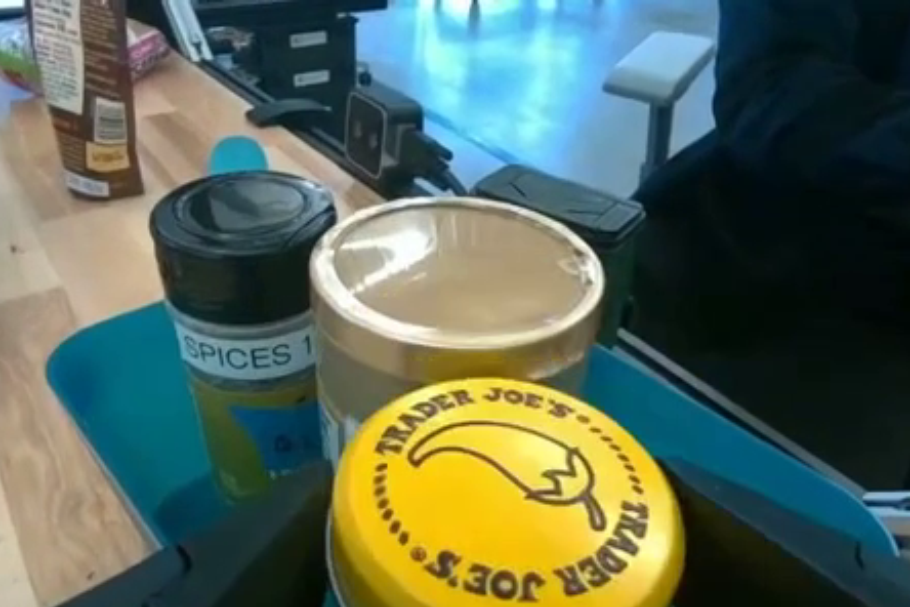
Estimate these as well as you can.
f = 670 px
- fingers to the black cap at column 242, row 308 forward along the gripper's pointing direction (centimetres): 5.3
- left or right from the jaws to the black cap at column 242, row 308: left
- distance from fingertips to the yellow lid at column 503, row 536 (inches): 1.2
